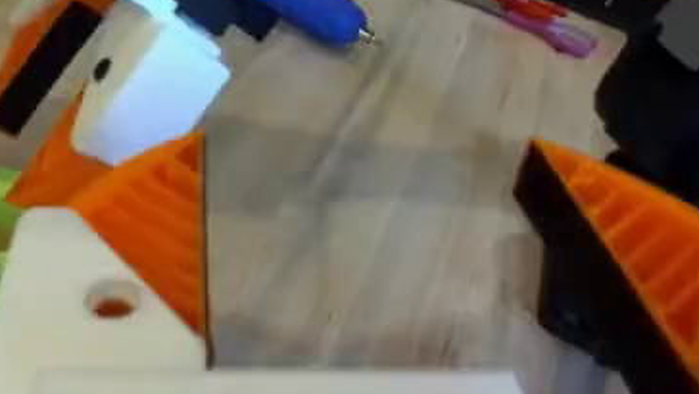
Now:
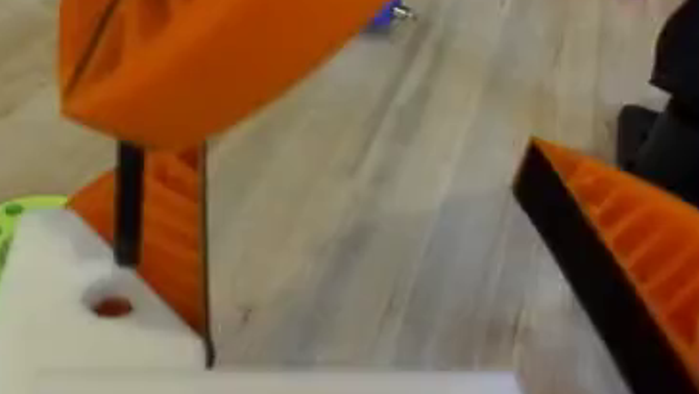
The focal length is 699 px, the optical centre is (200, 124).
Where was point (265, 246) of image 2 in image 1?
[214, 242]
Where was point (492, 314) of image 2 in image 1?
[424, 335]
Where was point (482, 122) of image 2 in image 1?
[430, 151]
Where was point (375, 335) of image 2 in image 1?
[313, 342]
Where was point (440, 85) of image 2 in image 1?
[394, 110]
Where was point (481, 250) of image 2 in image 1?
[419, 273]
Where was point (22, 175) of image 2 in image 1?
out of view
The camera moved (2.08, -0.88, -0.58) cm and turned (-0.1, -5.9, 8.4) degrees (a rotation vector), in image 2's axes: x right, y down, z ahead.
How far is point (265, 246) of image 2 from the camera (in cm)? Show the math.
Same point in image 1: (214, 242)
Lens distortion: small
Corrected for the turn = (214, 242) rotated by (0.1, 5.9, -8.4) degrees = (303, 233)
Shift in x = 303 - 265 = 38 px
Pixels from centre = 303 - 200 = 103 px
Depth = (focal length * move right - pixels from centre * move ahead) / shift = (699 * 2.08 - 103 * (-0.58)) / 38 = (1453.92 - (-59.74)) / 38 = 1513.66 / 38 = 39.8 cm
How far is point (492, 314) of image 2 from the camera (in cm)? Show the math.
Same point in image 1: (424, 335)
Lens distortion: small
Corrected for the turn = (424, 335) rotated by (0.1, 5.9, -8.4) degrees = (536, 301)
Shift in x = 536 - 492 = 44 px
Pixels from centre = 536 - 200 = 336 px
Depth = (focal length * move right - pixels from centre * move ahead) / shift = (699 * 2.08 - 336 * (-0.58)) / 44 = (1453.92 - (-194.88)) / 44 = 1648.8 / 44 = 37.5 cm
